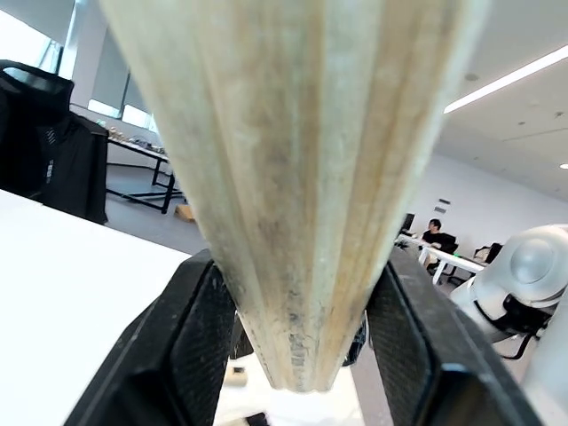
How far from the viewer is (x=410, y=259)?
0.242 feet

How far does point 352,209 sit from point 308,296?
0.03m

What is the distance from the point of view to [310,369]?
103 mm

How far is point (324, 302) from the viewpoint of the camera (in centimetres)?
7.1

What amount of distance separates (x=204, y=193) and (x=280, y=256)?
21 millimetres

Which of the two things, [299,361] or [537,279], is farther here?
[537,279]

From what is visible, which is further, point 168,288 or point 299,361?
point 299,361

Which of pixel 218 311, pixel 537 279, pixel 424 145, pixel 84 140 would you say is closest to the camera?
pixel 424 145

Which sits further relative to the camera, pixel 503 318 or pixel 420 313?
pixel 503 318

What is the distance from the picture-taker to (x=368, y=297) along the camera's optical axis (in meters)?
0.08

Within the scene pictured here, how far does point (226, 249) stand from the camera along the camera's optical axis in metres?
0.06

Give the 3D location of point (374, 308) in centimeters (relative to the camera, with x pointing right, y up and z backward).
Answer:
(2.4, -2.3, -7.9)

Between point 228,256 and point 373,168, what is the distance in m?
0.04

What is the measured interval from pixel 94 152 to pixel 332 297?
1.11 metres

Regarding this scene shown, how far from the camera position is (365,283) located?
0.07 meters

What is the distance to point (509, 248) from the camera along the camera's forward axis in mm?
282

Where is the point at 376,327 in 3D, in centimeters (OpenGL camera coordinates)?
(2.5, -2.8, -7.8)

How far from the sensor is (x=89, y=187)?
91.6 centimetres

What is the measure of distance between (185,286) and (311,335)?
0.138ft

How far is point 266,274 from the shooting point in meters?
0.07

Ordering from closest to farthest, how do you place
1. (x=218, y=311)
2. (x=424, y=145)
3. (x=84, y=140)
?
1. (x=424, y=145)
2. (x=218, y=311)
3. (x=84, y=140)

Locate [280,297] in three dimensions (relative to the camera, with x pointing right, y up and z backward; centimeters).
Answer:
(-0.3, -1.8, -7.1)
